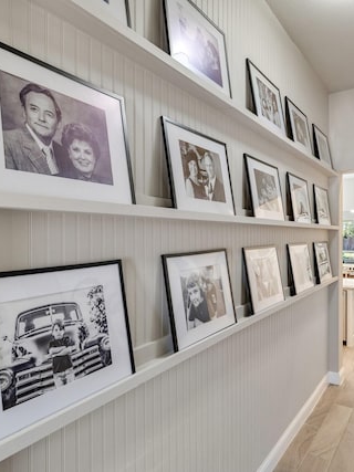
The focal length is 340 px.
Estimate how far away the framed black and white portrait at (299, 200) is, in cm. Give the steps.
Endpoints: (295, 175), (302, 222)
Real span: about 35.5 cm
Span in the image = sqrt((302 - 295)^2 + (222 - 175)^2) = 48 px
Depth = focal length * real span / span in the image = 340 * 35.5 / 48 = 251.5 cm
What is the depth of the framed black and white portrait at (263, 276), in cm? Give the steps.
Endpoints: (258, 247), (268, 307)
Real span: about 35.0 cm
Span in the image = sqrt((268 - 258)^2 + (307 - 247)^2) = 61 px
Depth = focal length * real span / span in the image = 340 * 35.0 / 61 = 195.1 cm
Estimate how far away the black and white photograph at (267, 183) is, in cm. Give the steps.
Endpoints: (243, 153), (284, 220)
Real span: about 45.3 cm
Span in the image = sqrt((284 - 243)^2 + (220 - 153)^2) = 79 px
Depth = focal length * real span / span in the image = 340 * 45.3 / 79 = 195.0 cm
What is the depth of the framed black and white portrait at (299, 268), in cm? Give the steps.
Endpoints: (292, 243), (300, 294)
Real span: about 37.5 cm
Span in the image = sqrt((300 - 292)^2 + (294 - 243)^2) = 52 px
Depth = focal length * real span / span in the image = 340 * 37.5 / 52 = 245.2 cm
